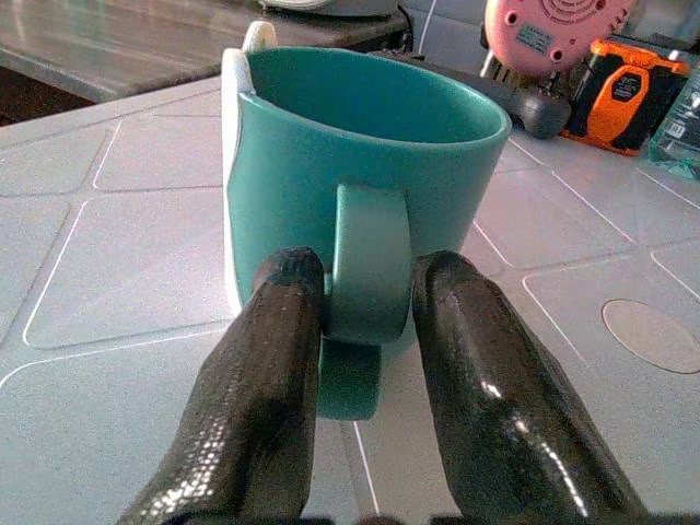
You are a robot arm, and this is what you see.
What is the depth value of the teal mug seen at column 361, row 164 in inches?
3.9 inches
Next: point column 280, row 383 or point column 279, row 200, which is closer to the camera?
point column 280, row 383
is point column 19, row 205 further away than 5 inches from cam
Reply YES or NO.
YES
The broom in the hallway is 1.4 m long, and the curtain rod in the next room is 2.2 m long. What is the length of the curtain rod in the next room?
2.2 m
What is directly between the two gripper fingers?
the mug's handle
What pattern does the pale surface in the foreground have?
a tile-like pattern
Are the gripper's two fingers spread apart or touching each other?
spread apart, partly open
